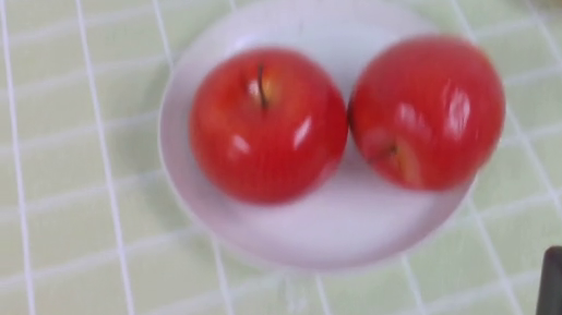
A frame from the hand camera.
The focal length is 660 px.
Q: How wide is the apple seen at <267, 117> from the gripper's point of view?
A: Approximately 3.0 in.
